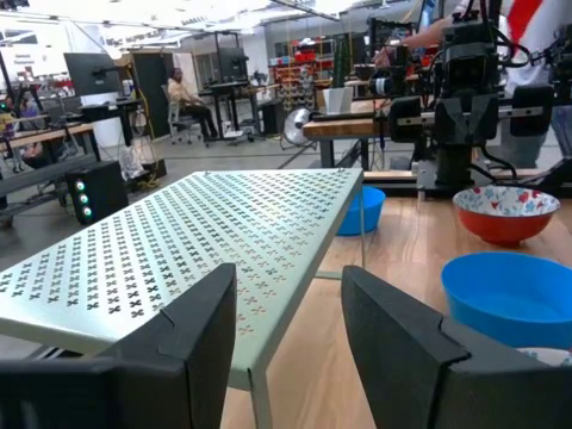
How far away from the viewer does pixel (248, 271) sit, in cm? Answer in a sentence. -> The distance from the camera to pixel (248, 271) is 23.4 centimetres.
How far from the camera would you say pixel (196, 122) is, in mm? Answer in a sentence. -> Relative to the camera, pixel (196, 122) sits at a depth of 4529 millimetres.
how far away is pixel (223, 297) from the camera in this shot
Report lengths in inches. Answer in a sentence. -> In this image, the depth of pixel (223, 297) is roughly 3.2 inches.
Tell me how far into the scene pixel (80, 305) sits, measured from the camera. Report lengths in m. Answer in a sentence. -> Looking through the camera, pixel (80, 305) is about 0.209 metres away.
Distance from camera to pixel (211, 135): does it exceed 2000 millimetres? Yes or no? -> Yes.
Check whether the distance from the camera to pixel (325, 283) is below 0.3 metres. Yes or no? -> No.
